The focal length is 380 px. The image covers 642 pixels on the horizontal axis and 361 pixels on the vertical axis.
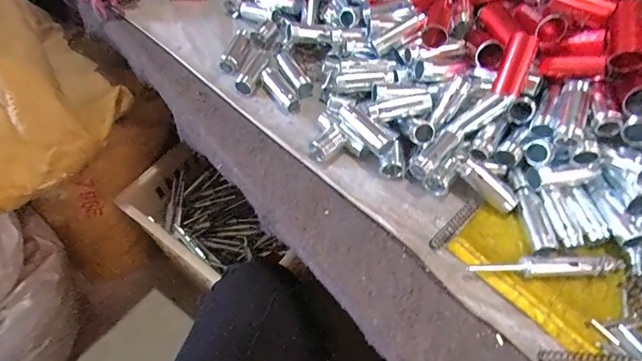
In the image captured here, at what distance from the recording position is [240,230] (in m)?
0.871

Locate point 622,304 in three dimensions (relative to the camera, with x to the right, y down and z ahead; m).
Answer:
(0.284, 0.117, 0.359)

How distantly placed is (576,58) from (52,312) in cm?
93.4

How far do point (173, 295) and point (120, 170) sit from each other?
0.377 metres

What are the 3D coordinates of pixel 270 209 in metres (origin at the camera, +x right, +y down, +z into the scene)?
(-0.055, 0.031, 0.416)

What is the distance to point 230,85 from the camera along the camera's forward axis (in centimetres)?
51.9

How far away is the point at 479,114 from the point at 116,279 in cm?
85.3

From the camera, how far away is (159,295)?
0.944 metres

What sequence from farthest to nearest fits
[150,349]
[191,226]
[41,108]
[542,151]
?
[150,349] → [191,226] → [41,108] → [542,151]

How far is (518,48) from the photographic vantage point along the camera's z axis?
0.396 meters

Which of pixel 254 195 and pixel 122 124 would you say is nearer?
pixel 254 195

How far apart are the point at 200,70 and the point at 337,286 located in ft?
1.164

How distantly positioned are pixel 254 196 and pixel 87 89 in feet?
1.487

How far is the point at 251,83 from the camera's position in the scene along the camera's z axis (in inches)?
19.58

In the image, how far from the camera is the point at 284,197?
1.378 feet

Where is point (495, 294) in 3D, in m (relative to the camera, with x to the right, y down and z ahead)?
(0.165, 0.108, 0.360)

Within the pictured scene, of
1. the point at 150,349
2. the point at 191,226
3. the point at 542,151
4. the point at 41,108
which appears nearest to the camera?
the point at 542,151

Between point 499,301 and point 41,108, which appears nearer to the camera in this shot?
point 499,301

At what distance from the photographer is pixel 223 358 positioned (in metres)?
0.517

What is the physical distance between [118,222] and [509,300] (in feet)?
2.518

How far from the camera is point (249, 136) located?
459mm

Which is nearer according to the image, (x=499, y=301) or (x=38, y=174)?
(x=499, y=301)

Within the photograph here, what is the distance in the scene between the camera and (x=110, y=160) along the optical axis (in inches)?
27.59
